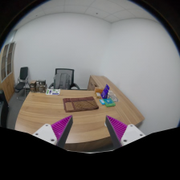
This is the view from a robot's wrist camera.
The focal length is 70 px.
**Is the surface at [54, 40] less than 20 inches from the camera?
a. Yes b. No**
b

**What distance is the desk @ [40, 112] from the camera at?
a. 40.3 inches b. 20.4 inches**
b

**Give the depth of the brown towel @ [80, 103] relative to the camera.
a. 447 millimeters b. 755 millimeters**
b

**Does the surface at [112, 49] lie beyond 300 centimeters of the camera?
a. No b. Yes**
a

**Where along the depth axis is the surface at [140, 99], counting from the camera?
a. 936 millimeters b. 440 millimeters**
a

